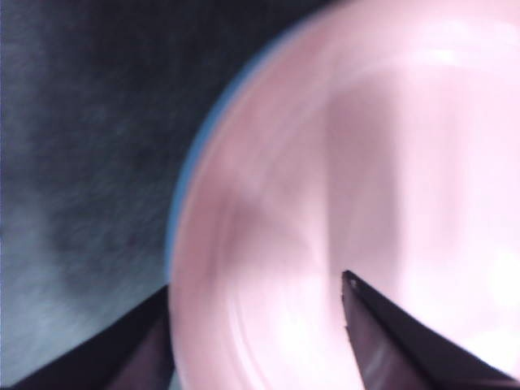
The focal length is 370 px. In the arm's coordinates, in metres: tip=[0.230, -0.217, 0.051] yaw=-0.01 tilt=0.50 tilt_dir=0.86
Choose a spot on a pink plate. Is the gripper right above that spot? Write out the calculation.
Pink plate: at (363, 154)
Going straight down, the gripper lands at: (254, 274)
Error right in the picture ≈ 0.047 m
Error up in the picture ≈ 0.046 m
Picture right, in the arm's axes = (cos(yaw), sin(yaw)) = (cos(-0.01), sin(-0.01)) = (1.000, -0.010)
Picture up, in the arm's axes = (-sin(yaw), cos(yaw)) = (0.010, 1.000)
Move = error right × picture right + error up × picture up = 0.047 × (1.000, -0.010) + 0.046 × (0.010, 1.000) = (0.047, 0.046) m
Target = tip + move = (0.230, -0.217) + (0.047, 0.046) = (0.277, -0.171) m
Distance to move = √(0.047² + 0.046²) = 0.066 m
Lined up (within 0.02 m)? 0.066 ≥ 0.02, so no
